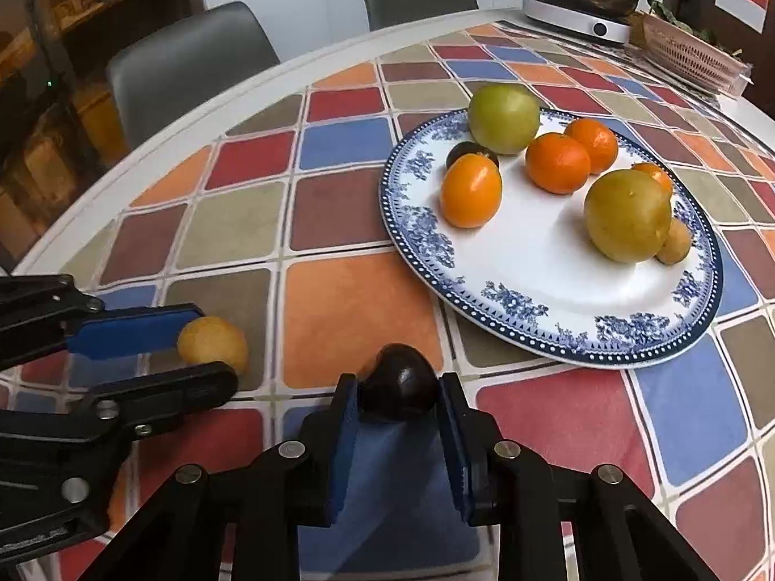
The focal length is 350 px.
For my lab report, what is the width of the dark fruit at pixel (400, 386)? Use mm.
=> 25 mm
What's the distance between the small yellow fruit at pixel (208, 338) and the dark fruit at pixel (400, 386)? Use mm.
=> 68 mm
